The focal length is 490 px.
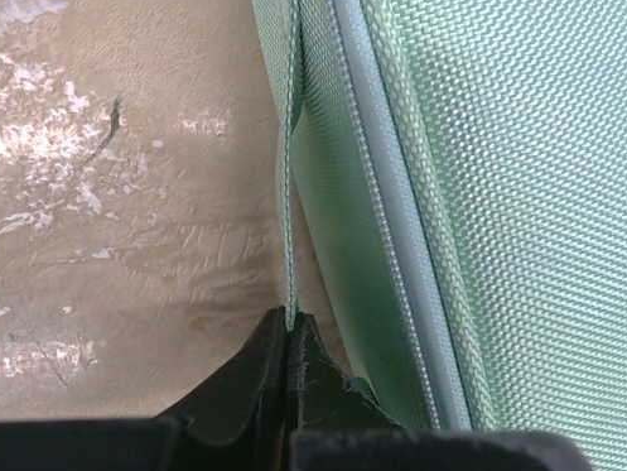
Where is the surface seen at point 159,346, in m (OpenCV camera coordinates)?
(-0.053, 0.039, 0.170)

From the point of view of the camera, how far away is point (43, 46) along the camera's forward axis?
0.150 meters

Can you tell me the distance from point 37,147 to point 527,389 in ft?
0.513

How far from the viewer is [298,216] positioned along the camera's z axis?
0.176 metres

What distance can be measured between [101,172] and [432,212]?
0.109m

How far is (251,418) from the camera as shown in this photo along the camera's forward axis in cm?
7.4

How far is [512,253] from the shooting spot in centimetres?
11.2

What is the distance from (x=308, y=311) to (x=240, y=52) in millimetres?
94

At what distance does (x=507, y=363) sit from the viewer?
0.379ft

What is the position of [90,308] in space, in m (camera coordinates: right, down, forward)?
(-0.074, 0.024, 0.163)

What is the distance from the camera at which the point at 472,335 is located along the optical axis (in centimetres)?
11.2

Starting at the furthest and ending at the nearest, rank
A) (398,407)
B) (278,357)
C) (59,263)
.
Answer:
(59,263)
(398,407)
(278,357)

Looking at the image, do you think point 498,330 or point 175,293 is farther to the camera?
point 175,293

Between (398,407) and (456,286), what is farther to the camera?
(398,407)

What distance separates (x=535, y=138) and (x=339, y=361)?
4.40 inches

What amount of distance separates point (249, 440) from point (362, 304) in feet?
0.267

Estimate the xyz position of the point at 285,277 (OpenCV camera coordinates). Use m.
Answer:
(-0.010, 0.015, 0.178)

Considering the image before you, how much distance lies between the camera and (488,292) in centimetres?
11.3

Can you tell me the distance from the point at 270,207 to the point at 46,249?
0.074 m

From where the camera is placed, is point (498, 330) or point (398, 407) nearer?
point (498, 330)

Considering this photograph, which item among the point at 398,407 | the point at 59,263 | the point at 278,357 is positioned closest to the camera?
the point at 278,357

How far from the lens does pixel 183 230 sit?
0.167 metres

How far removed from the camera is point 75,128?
6.09 inches
